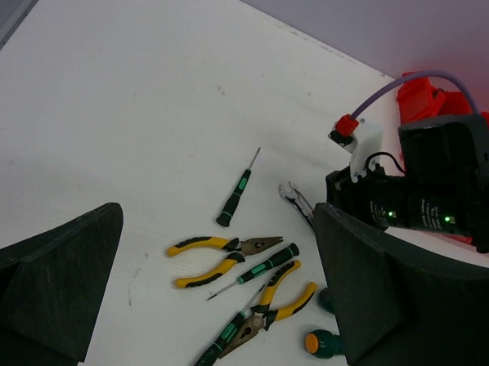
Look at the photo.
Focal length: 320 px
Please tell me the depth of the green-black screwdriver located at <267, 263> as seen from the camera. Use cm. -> Roughly 42.8 cm from the viewpoint.
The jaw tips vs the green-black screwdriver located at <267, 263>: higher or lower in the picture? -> The jaw tips are higher in the picture.
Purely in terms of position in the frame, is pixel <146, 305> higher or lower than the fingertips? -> In the frame, pixel <146, 305> appears lower than the fingertips.
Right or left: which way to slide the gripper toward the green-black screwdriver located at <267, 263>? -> Should be right.
